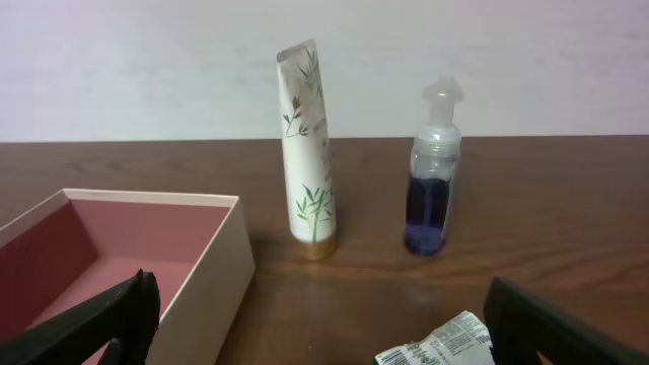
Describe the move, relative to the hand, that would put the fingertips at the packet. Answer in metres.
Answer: right 0.079m; down 0.123m; forward 0.086m
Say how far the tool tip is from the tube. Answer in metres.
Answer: 0.195m
